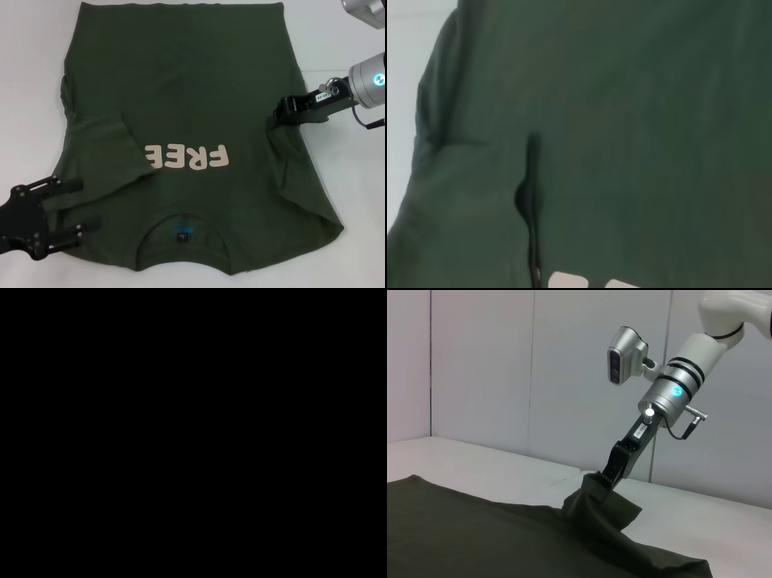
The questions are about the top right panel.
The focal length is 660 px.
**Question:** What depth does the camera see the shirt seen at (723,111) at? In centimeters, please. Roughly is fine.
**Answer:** 36

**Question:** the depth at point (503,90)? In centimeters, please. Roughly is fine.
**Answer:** 49

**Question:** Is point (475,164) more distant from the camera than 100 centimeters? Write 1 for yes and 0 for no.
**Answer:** 0

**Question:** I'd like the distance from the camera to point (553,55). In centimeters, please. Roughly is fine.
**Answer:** 47

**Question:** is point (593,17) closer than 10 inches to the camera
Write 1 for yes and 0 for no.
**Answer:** 0

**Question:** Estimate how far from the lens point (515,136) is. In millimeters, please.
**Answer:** 459

